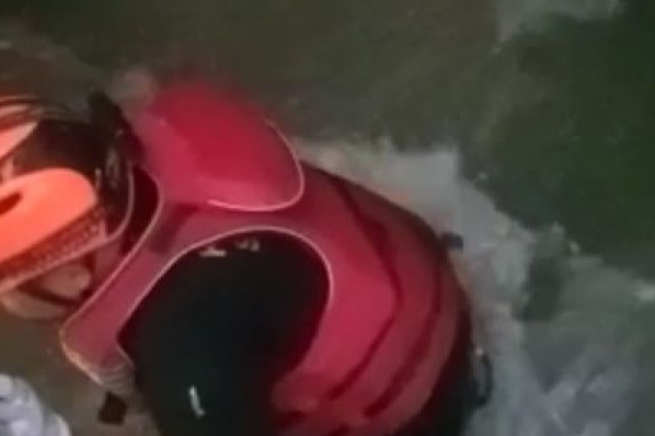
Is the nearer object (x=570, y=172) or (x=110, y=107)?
(x=110, y=107)

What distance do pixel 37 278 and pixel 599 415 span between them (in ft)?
5.15

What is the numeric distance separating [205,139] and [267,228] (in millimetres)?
196

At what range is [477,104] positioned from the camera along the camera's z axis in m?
4.12

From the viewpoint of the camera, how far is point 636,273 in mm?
3932

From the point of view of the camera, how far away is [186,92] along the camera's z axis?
9.57 ft

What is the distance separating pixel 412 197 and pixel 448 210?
84 millimetres

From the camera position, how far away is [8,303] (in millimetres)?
2772

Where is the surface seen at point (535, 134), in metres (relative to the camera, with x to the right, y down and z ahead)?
(0.46, -0.19, 4.07)

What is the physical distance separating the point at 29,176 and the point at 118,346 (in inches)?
12.8

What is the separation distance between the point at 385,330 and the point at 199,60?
1427 millimetres

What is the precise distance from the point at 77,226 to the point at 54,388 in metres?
1.28

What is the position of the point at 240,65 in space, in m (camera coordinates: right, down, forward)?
(-0.20, -0.35, 4.15)

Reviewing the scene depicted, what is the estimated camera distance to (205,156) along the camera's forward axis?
271 cm

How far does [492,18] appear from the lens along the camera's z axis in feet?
13.9

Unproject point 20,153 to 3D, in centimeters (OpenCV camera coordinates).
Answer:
(-41, -9, 246)

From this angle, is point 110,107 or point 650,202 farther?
point 650,202

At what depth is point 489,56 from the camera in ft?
13.7

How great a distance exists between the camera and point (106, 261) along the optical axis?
2.56m

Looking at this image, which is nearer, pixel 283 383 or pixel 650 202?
pixel 283 383

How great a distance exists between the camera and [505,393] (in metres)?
3.72
